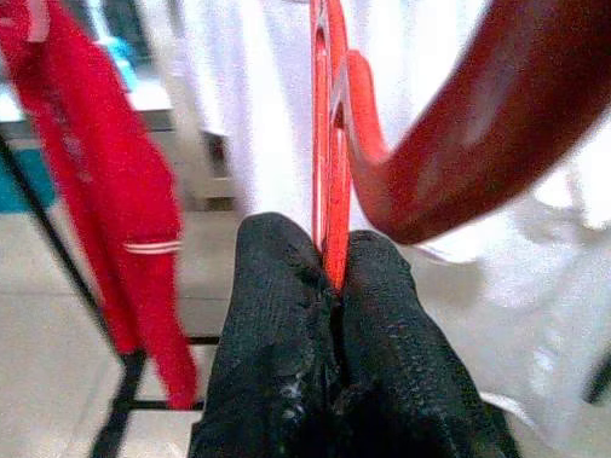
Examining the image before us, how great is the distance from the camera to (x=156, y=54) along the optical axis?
1084 mm

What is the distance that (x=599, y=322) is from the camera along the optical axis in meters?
0.646

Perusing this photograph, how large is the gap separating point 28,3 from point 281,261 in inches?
17.61

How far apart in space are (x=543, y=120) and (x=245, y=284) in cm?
4.8

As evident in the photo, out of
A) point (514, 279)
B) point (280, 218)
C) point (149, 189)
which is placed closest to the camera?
point (280, 218)

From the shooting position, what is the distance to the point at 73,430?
0.926 meters

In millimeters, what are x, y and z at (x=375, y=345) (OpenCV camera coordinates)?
(9, 15, 66)

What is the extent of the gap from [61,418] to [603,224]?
971 millimetres

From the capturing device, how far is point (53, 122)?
0.508 m

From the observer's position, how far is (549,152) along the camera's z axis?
68mm

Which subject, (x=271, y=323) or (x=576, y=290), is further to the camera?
(x=576, y=290)

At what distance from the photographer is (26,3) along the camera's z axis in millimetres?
402

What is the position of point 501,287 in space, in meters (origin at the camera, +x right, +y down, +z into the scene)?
(0.263, 0.078, 0.673)

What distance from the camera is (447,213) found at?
75 millimetres

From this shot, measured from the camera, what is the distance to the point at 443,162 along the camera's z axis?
0.072 metres

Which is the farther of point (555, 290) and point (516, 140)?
point (555, 290)

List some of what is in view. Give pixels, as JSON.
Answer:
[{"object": "hanger", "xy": [322, 102]}]

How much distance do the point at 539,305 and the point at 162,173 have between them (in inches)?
20.27
